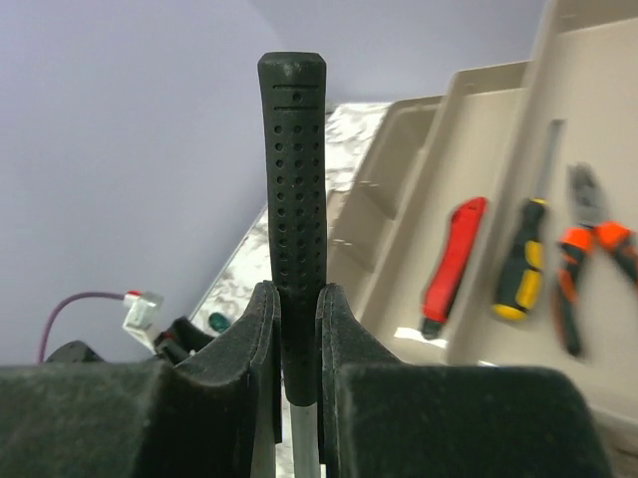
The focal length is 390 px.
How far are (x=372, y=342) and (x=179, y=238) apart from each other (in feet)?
2.623

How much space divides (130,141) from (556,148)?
0.678 metres

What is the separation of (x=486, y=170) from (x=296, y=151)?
15.24 inches

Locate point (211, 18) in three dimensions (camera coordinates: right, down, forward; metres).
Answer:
(-0.212, -0.431, 0.749)

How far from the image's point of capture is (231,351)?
0.275ft

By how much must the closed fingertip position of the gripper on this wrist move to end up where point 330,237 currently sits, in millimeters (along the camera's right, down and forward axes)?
(19, -25, 418)

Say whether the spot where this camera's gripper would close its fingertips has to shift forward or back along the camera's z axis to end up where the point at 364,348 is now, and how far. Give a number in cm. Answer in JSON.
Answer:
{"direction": "back", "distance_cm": 6.5}

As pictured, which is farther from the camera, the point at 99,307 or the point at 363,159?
the point at 99,307

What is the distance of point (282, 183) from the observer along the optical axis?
0.399 ft

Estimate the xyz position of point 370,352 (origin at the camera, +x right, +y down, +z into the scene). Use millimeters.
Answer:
(10, 23, 82)

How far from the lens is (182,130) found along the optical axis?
0.770 metres

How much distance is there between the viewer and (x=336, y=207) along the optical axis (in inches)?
24.05

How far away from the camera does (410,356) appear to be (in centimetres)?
39.6

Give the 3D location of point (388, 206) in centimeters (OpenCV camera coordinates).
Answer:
(10.6, -5.5, 62.4)

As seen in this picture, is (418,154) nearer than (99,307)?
Yes

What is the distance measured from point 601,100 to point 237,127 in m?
0.672

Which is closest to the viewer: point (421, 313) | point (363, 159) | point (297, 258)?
point (297, 258)

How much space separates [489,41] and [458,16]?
60mm

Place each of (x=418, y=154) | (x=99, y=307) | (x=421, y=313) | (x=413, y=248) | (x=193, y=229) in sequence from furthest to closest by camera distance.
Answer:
(x=193, y=229) > (x=99, y=307) > (x=418, y=154) > (x=413, y=248) > (x=421, y=313)

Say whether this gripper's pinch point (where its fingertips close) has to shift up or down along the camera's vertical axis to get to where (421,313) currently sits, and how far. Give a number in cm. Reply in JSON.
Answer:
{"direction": "down", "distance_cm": 5.6}

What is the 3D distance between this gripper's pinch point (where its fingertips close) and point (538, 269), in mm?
219

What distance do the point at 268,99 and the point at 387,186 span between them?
1.822ft

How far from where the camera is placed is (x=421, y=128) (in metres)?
0.652

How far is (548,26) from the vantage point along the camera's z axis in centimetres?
37.5

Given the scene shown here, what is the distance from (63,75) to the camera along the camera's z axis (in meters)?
0.623

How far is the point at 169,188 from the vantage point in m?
0.783

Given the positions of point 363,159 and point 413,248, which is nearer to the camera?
point 413,248
